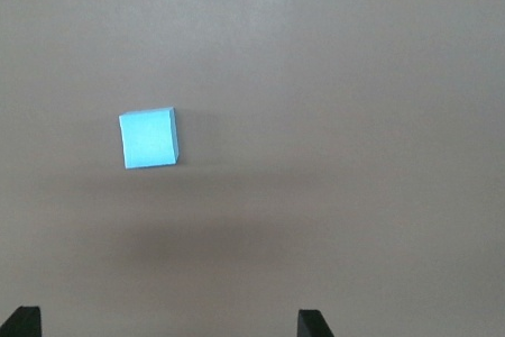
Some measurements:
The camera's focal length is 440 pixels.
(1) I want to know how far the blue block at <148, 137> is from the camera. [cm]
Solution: 49.4 cm.
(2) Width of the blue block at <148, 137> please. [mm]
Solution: About 63 mm.
